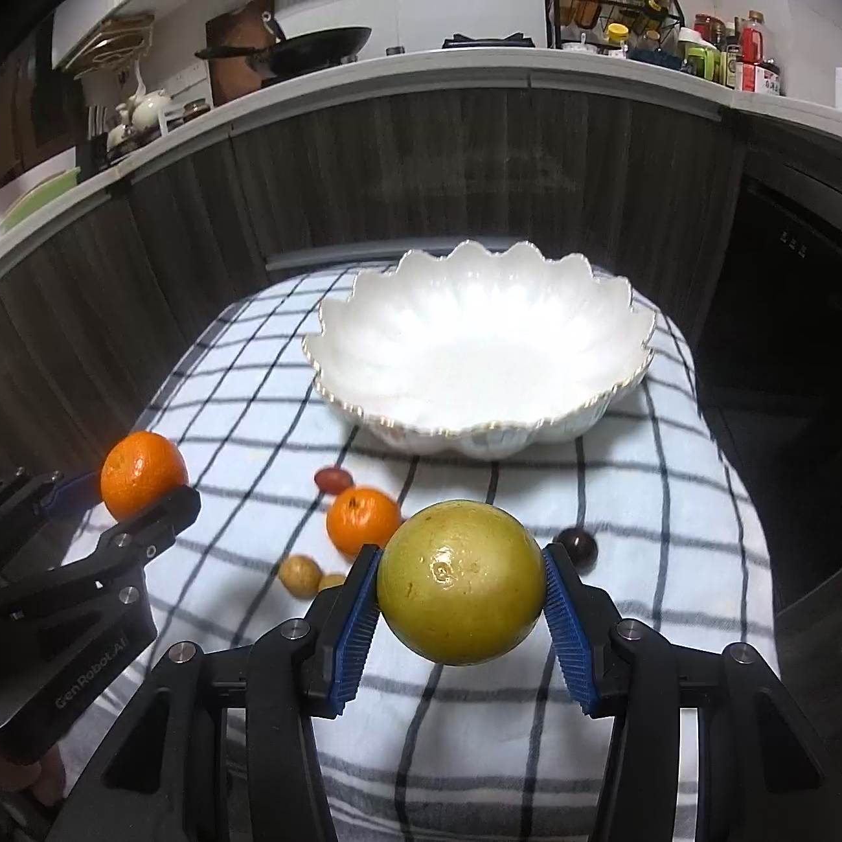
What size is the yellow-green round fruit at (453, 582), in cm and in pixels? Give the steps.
Physical size ≈ 4.2 cm
Edge pixels: (377, 582), (545, 582)
Size in the image = 545 - 377 = 168 px
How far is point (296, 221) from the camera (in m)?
0.691
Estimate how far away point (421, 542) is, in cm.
9.5
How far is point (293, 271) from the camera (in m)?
0.786
